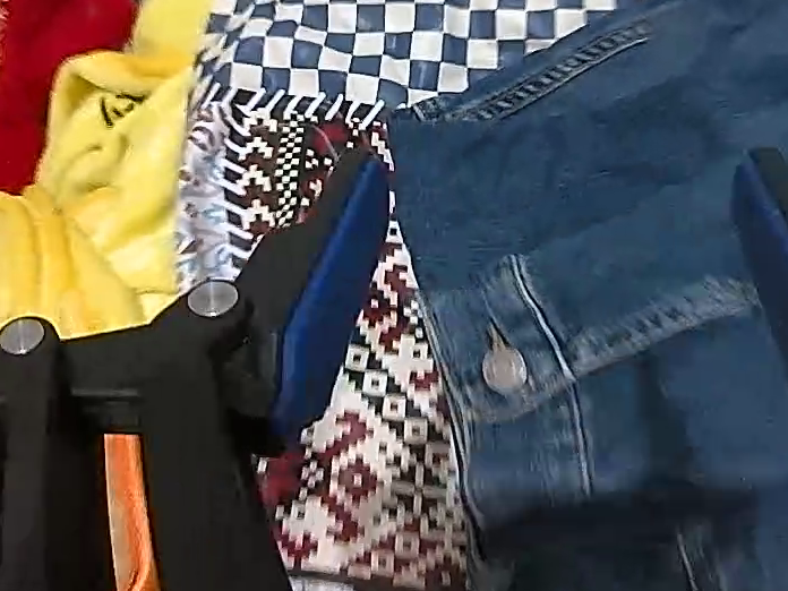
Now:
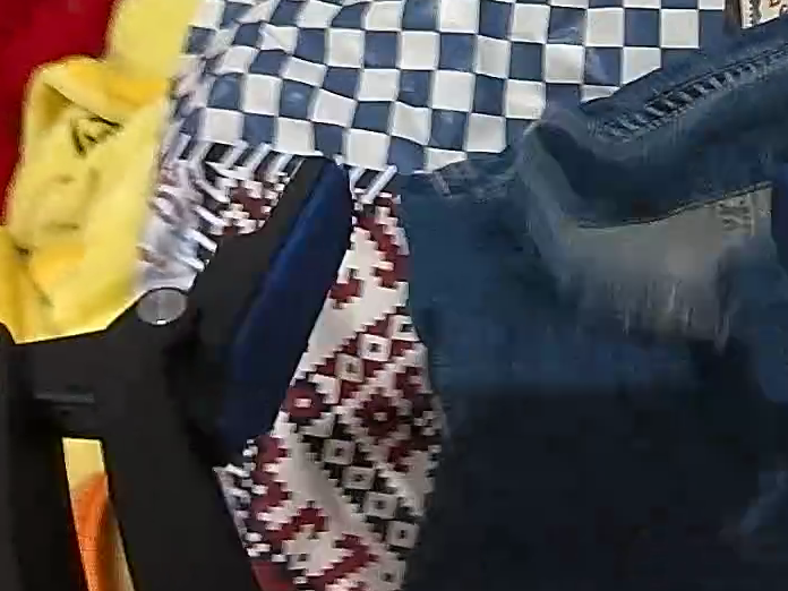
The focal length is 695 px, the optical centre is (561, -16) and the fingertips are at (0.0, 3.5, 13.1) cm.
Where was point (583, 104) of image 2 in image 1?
[527, 55]
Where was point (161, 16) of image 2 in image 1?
[180, 8]
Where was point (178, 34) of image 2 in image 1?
[199, 19]
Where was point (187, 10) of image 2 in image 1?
[205, 2]
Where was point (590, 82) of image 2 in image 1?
[532, 37]
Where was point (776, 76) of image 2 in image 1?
[669, 26]
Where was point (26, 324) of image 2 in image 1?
[69, 265]
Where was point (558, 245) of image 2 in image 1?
[506, 162]
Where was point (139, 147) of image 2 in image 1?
[171, 105]
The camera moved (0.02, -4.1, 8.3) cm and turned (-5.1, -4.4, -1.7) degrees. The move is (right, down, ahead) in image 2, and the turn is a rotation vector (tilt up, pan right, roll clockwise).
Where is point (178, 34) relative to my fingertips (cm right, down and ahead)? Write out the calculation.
Same point in image 1: (199, 19)
Lens distortion: large, but it has little effect on this depth
With the camera's turn undone = (199, 19) rotated by (5.1, 4.4, 1.7) degrees = (264, -53)
Shift in y = -53 - 34 = -87 px
Pixels from centre = -53 - (-16) = -37 px
Depth = (focal length * move down - pixels from centre * move ahead) / shift = (695 * (-4.1) - (-37) * 8.3) / (-87) = (-2849.5 - (-307.1)) / (-87) = -2542.4 / (-87) = 29.2 cm
Right of the camera: about -18.1 cm
Down from the camera: about 2.4 cm
Offset = (right, down, depth) - fingertips = (-18.1, 2.4, 29.2) - (0.0, 3.5, 13.1) = (-18.1, -1.1, 16.1) cm
Between the fingers? no
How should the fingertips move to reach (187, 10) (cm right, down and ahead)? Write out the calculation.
Same point in image 1: (205, 2)
Lens distortion: large, but it has little effect on this depth
With the camera's turn undone = (205, 2) rotated by (5.1, 4.4, 1.7) degrees = (270, -69)
Shift in x = 270 - 187 = 83 px
Pixels from centre = 270 - 561 = -291 px
Depth = (focal length * move right - pixels from centre * move ahead) / shift = (695 * 0.02 - (-291) * 8.3) / 83 = (13.9 - (-2415.3)) / 83 = 2429.2 / 83 = 29.3 cm
Right of the camera: about -17.6 cm
Down from the camera: about 1.2 cm
Offset = (right, down, depth) - fingertips = (-17.6, 1.2, 29.3) - (0.0, 3.5, 13.1) = (-17.6, -2.3, 16.2) cm
Between the fingers? no
